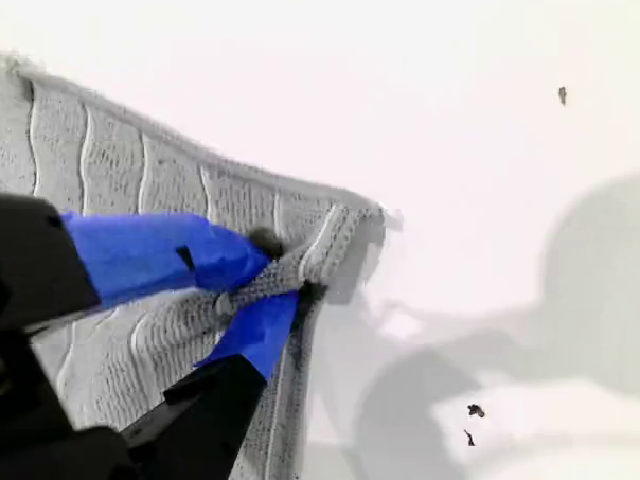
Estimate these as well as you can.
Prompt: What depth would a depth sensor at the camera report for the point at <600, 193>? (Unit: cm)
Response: Roughly 10.5 centimetres.

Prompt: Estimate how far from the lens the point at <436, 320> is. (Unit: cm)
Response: Roughly 12.8 centimetres.

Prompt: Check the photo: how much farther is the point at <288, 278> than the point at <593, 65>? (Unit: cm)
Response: Roughly 3.5 centimetres.

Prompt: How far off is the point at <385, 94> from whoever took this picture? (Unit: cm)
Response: Roughly 11.7 centimetres.

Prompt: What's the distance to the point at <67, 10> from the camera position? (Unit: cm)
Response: Roughly 15.3 centimetres.

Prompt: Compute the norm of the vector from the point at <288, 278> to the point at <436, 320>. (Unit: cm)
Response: Roughly 4.2 centimetres.

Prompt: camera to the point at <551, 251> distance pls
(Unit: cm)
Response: Roughly 11.2 centimetres.

